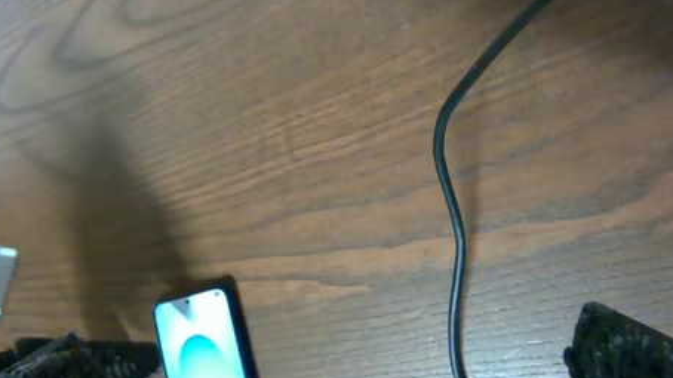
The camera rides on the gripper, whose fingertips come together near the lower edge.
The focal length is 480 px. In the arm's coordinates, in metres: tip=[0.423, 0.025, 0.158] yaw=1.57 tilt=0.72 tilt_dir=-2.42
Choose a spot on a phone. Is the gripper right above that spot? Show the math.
Phone: at (209, 371)
Where the gripper would land: (483, 284)
Error right in the image ~ -0.176 m
Error up in the image ~ -0.067 m
Image right, in the arm's axes = (cos(yaw), sin(yaw)) = (cos(1.57), sin(1.57)) = (0.001, 1.000)
Image up, in the arm's axes = (-sin(yaw), cos(yaw)) = (-1.000, 0.001)
Move = error right * image right + error up * image up = -0.176 * (0.001, 1.000) + (-0.067) * (-1.000, 0.001) = (0.067, -0.176) m
Target = tip + move = (0.423, 0.025) + (0.067, -0.176) = (0.490, -0.151) m
Length of the move = sqrt(0.067**2 + (-0.176)**2) = 0.188 m
Lined up (within 0.02 m)? 0.188 >= 0.02, so no
